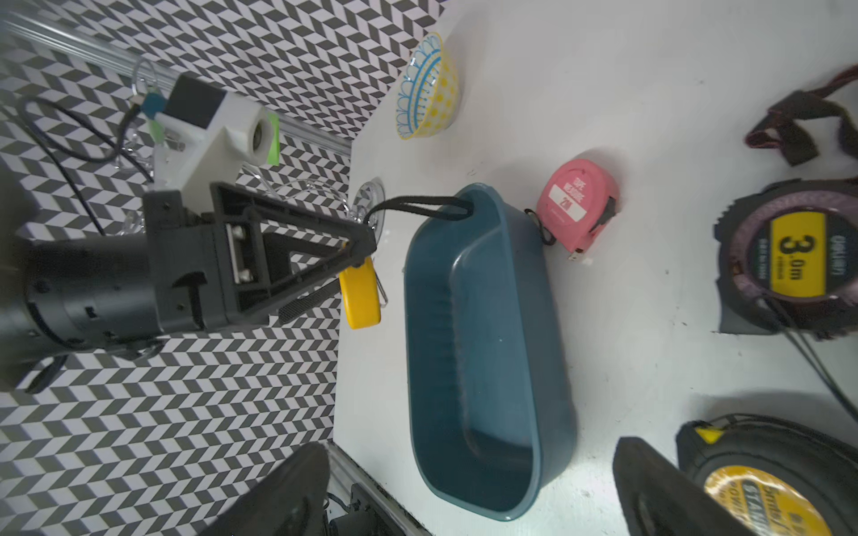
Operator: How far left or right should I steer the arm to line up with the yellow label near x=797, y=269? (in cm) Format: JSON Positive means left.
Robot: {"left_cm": -13.9}
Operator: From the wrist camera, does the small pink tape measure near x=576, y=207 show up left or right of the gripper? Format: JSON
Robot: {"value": "right"}
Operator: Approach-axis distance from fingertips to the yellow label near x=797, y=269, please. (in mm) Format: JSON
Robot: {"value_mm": 51}
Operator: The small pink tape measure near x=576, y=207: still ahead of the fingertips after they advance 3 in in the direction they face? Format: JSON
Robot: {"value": true}
